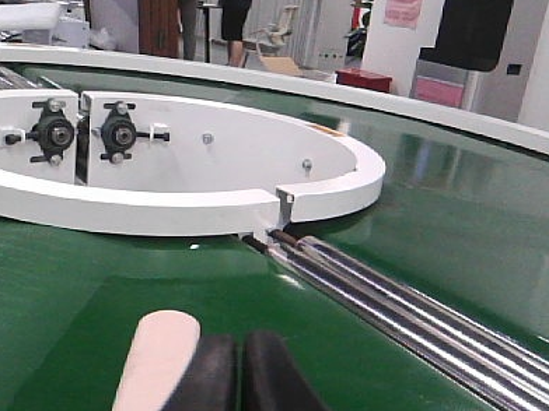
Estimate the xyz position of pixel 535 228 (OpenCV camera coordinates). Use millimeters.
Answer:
(332, 30, 909)

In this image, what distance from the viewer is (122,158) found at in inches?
46.95

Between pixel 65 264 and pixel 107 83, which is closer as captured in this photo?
pixel 65 264

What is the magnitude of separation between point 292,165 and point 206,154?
0.540 ft

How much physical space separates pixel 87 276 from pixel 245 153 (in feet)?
2.134

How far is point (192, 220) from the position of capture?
0.677 meters

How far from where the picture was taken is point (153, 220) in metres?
0.663

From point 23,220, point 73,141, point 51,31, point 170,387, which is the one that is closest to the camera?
point 170,387

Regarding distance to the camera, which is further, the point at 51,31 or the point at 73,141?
the point at 51,31

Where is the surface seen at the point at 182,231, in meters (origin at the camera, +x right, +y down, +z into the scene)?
(-0.090, 0.025, 0.674)

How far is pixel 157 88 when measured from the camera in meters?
1.558

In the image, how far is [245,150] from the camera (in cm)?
120.0

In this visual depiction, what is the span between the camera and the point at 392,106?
1.644 meters

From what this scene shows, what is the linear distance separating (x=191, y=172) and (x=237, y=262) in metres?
0.589

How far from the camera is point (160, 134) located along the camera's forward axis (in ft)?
3.936

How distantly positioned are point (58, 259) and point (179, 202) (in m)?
0.136

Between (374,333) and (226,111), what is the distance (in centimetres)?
72.3

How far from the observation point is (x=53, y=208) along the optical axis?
649 millimetres

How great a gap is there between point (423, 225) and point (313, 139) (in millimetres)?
318

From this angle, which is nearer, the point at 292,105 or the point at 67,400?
the point at 67,400

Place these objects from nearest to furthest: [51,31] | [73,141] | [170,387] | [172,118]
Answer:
[170,387]
[73,141]
[172,118]
[51,31]

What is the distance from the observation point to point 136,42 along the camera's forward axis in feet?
7.237

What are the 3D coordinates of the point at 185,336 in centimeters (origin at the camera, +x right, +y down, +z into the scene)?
(-5.0, 7.4, 39.1)
